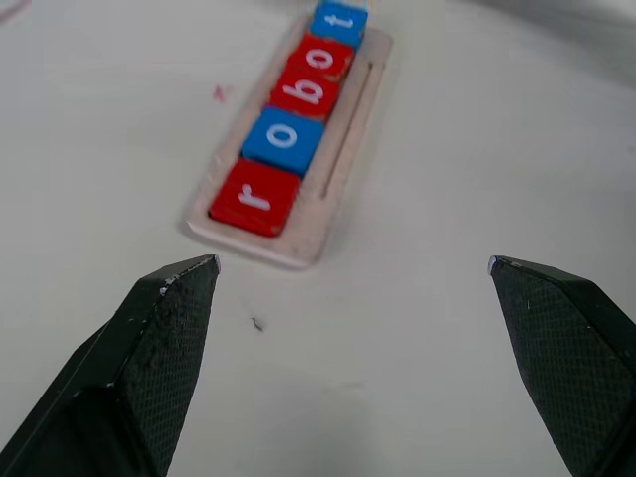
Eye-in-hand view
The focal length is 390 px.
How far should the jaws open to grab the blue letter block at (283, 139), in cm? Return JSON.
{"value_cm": 3.1}
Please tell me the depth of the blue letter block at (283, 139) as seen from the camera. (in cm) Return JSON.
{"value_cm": 18.2}
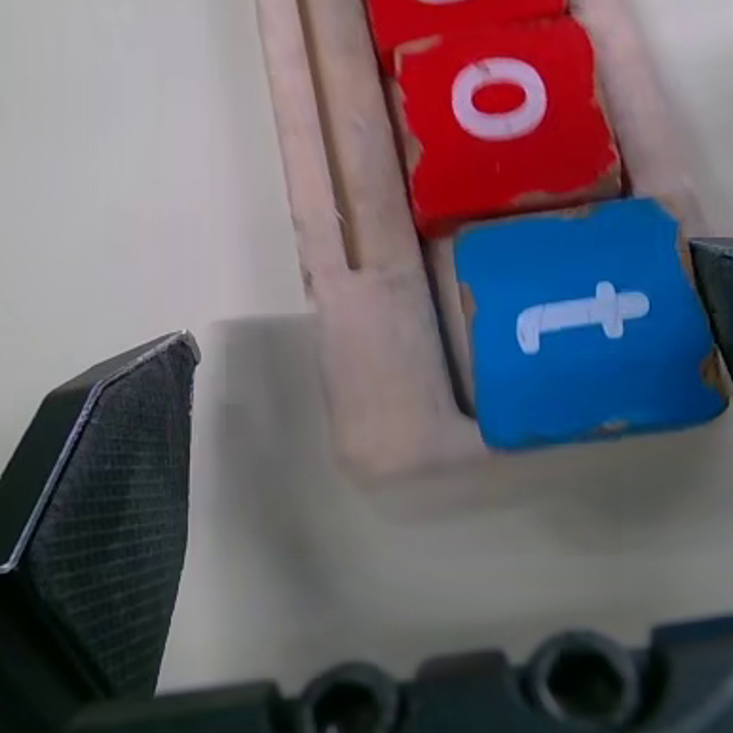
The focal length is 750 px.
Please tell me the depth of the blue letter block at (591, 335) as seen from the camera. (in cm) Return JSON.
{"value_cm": 9.2}
